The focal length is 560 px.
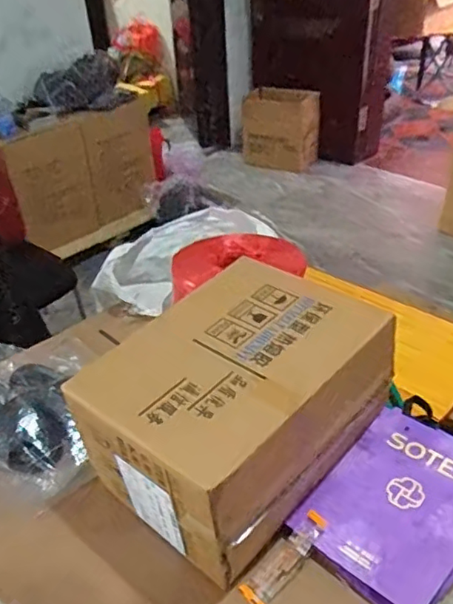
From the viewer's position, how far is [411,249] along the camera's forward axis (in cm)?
261.1

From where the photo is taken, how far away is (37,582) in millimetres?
743

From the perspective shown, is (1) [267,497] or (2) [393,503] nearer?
(1) [267,497]

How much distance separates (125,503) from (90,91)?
2.07 m

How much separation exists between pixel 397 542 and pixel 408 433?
0.18m

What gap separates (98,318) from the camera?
1.21 m

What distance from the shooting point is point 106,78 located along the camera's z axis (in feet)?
8.31

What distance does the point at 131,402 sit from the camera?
27.63 inches

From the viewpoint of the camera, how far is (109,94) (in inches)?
98.34

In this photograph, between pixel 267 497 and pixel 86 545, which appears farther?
pixel 86 545

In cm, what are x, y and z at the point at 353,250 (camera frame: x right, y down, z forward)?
(58.3, -22.7, 268.8)

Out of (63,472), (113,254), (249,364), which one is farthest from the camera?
(113,254)

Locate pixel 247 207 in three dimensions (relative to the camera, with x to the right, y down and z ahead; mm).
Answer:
(96, -452, 2803)

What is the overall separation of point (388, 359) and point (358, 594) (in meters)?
0.33

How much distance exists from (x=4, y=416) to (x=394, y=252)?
2087mm

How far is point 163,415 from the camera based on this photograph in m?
0.69

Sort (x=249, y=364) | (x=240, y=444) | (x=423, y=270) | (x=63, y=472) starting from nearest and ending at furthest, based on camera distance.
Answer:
(x=240, y=444) → (x=249, y=364) → (x=63, y=472) → (x=423, y=270)

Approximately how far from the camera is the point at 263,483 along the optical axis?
675 millimetres

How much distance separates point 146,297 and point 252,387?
656mm

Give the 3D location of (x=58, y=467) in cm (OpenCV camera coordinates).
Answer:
(-28.6, 28.2, 90.5)

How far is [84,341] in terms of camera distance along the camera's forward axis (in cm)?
117.4

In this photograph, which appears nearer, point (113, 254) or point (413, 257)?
point (113, 254)

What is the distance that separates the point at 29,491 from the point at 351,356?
0.56 meters
